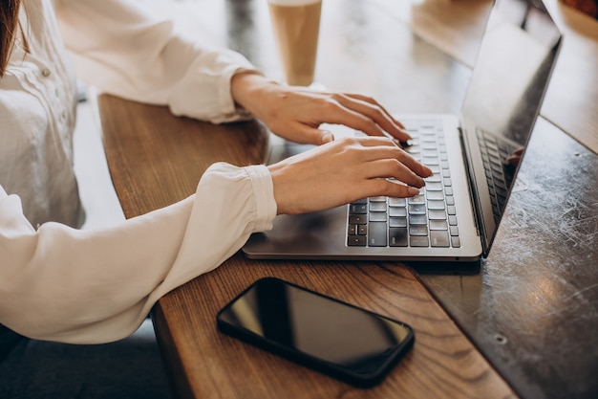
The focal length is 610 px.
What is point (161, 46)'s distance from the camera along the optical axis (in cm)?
101

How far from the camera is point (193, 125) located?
3.07 ft

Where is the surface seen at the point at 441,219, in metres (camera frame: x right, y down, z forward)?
(0.16, 0.02, 0.69)

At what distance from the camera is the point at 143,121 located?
3.15 ft

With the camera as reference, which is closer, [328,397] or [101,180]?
[328,397]

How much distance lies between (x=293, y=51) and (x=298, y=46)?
12 mm

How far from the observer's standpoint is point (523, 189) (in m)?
0.77

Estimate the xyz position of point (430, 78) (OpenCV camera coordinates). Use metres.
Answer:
(0.23, -0.21, 1.07)

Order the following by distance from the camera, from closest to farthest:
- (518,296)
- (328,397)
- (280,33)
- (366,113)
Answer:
1. (328,397)
2. (518,296)
3. (366,113)
4. (280,33)

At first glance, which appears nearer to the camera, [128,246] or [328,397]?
[328,397]

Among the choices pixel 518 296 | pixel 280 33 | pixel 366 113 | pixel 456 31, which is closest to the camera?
pixel 518 296

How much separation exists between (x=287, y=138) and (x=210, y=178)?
23 centimetres

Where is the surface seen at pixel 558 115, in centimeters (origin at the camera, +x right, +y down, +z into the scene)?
(40, -13, 94)

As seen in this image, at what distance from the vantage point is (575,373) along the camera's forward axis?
0.51 meters

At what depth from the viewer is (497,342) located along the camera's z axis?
0.55 m

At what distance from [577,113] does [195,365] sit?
73cm

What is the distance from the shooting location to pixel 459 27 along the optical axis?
1279mm

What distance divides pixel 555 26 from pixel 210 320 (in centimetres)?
44

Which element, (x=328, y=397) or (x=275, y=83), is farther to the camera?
(x=275, y=83)

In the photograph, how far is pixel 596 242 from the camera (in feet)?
2.19

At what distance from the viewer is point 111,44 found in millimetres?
1035

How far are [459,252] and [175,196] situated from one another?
357 mm

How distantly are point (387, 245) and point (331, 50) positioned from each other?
0.65 metres
